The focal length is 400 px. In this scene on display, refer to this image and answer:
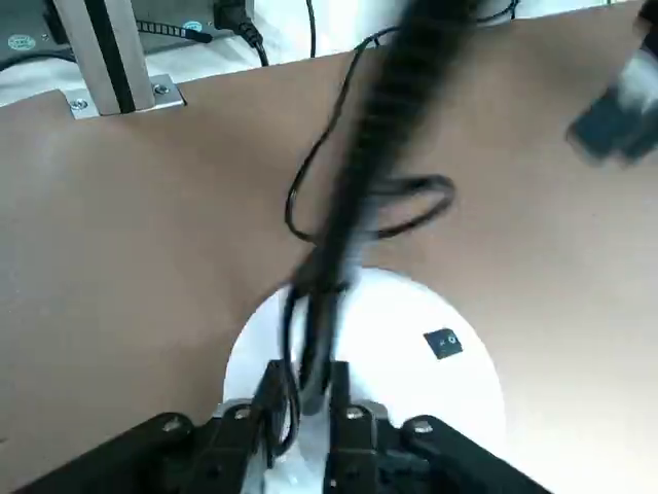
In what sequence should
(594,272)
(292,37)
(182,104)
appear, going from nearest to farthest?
1. (594,272)
2. (182,104)
3. (292,37)

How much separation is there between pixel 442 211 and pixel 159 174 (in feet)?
0.66

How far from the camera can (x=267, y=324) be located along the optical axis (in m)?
0.21

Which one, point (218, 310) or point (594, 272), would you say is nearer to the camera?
point (218, 310)

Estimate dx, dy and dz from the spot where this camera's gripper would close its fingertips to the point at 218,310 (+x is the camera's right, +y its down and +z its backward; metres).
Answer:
(-0.054, -0.019, -0.066)

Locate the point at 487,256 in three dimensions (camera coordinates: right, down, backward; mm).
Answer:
(108, 3, -274)

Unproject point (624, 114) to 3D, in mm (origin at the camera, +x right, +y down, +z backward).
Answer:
(149, -70, -201)

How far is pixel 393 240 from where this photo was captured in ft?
0.89

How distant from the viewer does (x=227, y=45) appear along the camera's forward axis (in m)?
0.39

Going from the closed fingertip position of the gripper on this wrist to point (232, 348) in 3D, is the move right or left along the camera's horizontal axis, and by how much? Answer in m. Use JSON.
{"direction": "left", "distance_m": 0.044}

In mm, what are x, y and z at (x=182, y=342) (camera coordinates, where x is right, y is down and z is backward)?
(-78, 47, -209)

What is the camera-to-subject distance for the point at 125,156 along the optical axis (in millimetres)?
277

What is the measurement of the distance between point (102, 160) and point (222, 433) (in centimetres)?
24.2

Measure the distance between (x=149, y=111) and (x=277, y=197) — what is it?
127mm

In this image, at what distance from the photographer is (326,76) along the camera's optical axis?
36.9 centimetres

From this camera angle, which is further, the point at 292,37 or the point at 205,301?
the point at 292,37

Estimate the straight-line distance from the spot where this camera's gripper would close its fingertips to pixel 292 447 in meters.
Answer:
0.04

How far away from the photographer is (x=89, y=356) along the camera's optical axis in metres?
0.20

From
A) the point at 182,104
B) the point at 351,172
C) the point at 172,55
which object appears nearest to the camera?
the point at 351,172

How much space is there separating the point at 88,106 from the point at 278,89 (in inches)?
5.82

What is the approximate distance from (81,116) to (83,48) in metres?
0.05

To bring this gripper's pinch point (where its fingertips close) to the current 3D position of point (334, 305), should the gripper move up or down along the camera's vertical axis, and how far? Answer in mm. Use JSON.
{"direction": "up", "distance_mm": 36}

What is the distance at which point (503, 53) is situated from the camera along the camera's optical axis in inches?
17.85

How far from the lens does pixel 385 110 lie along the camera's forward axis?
7.4cm

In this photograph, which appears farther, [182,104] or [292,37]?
[292,37]

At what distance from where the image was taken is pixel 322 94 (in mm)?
352

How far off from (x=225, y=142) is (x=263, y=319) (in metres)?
0.15
